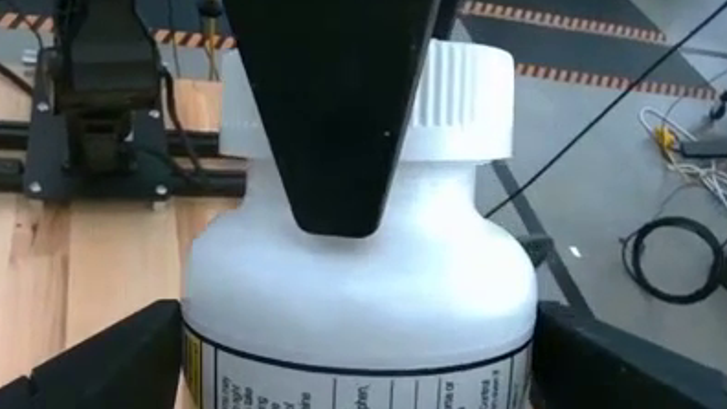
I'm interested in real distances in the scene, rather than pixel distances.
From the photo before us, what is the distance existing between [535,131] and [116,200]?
7.316ft

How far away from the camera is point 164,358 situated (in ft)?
0.296

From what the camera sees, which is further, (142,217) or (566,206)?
(566,206)

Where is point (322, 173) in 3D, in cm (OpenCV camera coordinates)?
(-0.6, -0.4, 7.8)

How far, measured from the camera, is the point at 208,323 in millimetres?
91

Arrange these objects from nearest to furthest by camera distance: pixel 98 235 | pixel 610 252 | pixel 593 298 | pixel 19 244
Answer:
pixel 19 244, pixel 98 235, pixel 593 298, pixel 610 252

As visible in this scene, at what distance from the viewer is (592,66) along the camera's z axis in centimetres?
302.3

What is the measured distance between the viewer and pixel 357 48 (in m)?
0.069

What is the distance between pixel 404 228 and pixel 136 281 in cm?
44.2

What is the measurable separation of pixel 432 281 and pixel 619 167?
263.7 cm

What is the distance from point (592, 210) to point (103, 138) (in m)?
2.056

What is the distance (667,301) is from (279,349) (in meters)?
2.164

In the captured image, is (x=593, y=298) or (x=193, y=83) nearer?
(x=193, y=83)

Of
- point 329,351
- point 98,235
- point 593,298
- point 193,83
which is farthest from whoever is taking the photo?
point 593,298

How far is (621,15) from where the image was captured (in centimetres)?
359.3

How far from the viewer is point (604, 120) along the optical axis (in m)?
2.759

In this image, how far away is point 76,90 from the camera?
1.436 feet

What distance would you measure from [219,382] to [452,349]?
3.6cm

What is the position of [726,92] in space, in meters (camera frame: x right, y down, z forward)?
(1.668, -0.515, 2.945)

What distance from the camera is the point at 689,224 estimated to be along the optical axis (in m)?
1.973

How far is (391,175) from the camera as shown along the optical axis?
0.080 metres

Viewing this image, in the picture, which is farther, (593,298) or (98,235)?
(593,298)

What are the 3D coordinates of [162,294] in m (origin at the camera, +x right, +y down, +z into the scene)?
(-0.169, 0.075, 0.483)
